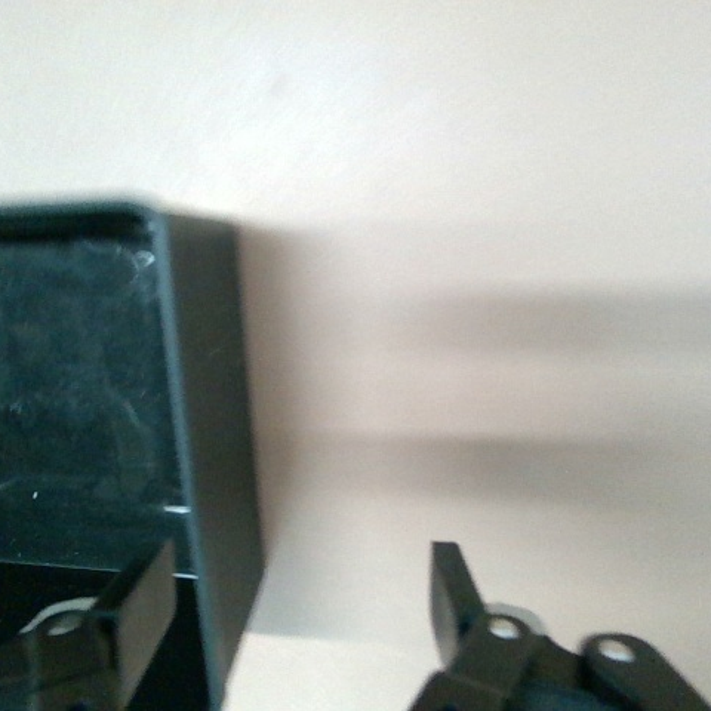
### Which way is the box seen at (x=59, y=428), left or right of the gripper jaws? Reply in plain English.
Left, judging by the image.

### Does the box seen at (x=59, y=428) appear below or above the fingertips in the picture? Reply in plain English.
In the picture, the box seen at (x=59, y=428) is above the fingertips.

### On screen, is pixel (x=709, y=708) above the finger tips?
No.

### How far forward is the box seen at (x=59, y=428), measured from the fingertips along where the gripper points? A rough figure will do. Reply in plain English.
About 7 inches along the axis.

